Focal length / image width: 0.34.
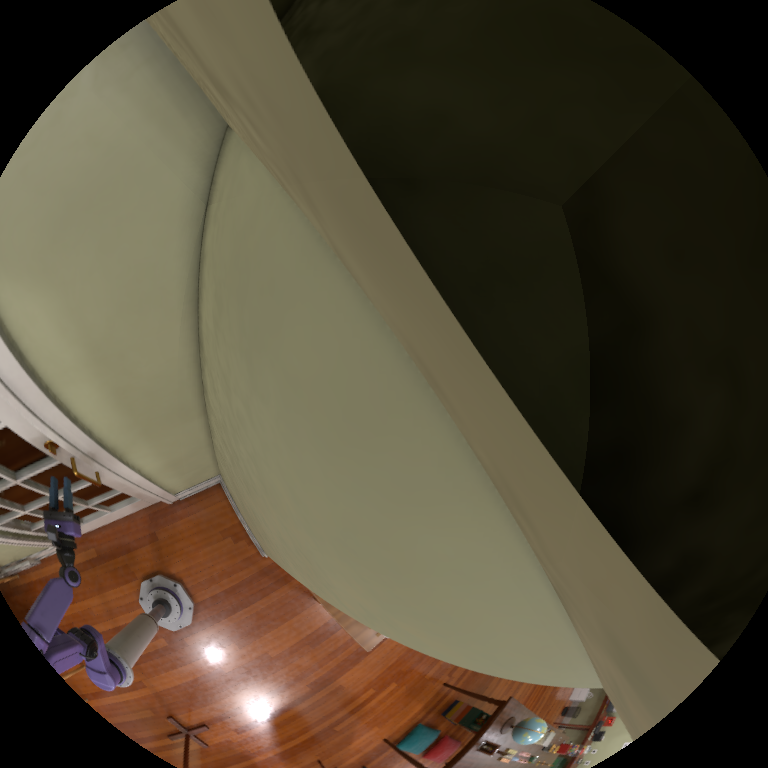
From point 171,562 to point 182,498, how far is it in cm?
44.1

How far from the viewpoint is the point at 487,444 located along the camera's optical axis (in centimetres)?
4.1

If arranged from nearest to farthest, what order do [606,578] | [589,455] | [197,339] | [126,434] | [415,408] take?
[606,578] < [589,455] < [415,408] < [197,339] < [126,434]

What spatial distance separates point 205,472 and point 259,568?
2.384ft

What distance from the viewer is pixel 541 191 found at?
0.04 m

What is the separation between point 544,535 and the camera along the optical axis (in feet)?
0.11

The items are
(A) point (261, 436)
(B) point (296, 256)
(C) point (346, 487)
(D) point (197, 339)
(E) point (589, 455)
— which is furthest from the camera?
(D) point (197, 339)

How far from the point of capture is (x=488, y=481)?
0.07 metres

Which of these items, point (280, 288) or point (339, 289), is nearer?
point (339, 289)

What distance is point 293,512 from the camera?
255 millimetres

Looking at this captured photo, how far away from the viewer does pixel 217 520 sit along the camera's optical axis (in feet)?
4.18

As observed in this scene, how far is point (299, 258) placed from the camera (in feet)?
0.36

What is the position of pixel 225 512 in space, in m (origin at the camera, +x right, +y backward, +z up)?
(-1.015, -1.331, -0.823)

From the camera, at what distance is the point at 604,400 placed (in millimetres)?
45

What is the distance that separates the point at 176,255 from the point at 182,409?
1.534 ft

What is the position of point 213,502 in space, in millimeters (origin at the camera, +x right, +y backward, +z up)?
(-1093, -1319, -760)

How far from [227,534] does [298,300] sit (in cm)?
178.5

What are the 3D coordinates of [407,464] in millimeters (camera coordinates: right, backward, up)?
(9, -99, -31)

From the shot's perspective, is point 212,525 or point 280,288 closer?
point 280,288

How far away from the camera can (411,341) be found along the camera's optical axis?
0.05m

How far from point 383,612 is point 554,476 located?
0.922 ft

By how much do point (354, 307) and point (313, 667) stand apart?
217.3 centimetres

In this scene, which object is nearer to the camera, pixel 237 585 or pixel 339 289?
pixel 339 289
